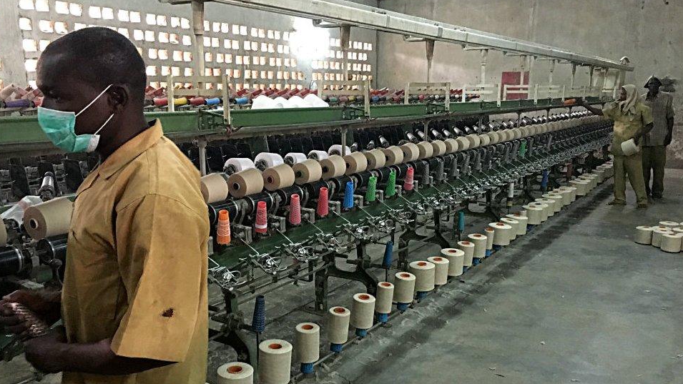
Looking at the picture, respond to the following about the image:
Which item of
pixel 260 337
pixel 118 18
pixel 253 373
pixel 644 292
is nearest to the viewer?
pixel 253 373

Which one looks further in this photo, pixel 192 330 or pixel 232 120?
pixel 232 120

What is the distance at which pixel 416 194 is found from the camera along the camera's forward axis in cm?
514

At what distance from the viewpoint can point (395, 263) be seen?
18.0 feet

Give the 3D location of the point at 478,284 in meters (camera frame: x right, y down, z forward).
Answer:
(1.37, 0.93, 5.12)

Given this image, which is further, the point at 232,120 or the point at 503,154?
the point at 503,154

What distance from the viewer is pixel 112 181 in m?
1.09

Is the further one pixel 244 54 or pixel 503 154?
pixel 244 54

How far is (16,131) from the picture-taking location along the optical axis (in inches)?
84.3

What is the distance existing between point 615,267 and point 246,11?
9.66m

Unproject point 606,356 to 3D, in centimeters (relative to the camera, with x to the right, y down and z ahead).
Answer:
(193, 120, 371)

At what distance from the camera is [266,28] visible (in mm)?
12499

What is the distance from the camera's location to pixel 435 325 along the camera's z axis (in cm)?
420

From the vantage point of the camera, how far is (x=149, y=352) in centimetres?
101

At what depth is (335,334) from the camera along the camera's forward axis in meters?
3.50

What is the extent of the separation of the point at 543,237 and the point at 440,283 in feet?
9.49

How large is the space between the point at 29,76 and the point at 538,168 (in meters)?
8.13

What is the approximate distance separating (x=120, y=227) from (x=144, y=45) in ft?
32.1

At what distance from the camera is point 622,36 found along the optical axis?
43.5 feet

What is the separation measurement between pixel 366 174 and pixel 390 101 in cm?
448

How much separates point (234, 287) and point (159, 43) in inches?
332

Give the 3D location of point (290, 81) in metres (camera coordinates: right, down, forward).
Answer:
(-1.36, -2.93, 13.43)

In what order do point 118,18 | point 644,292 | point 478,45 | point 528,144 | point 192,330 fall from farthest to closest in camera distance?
point 118,18, point 528,144, point 478,45, point 644,292, point 192,330
